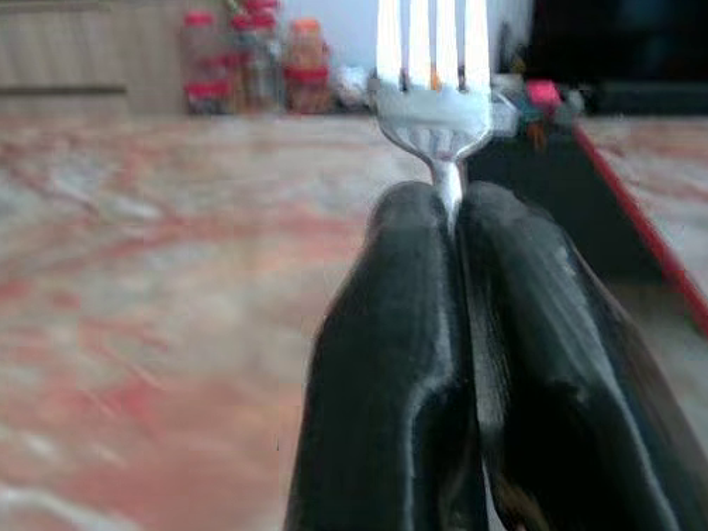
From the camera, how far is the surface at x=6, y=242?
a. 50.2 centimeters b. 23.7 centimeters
a.
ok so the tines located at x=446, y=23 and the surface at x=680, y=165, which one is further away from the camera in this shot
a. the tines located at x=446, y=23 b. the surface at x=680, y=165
b.
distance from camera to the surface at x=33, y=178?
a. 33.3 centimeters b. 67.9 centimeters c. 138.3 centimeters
b.
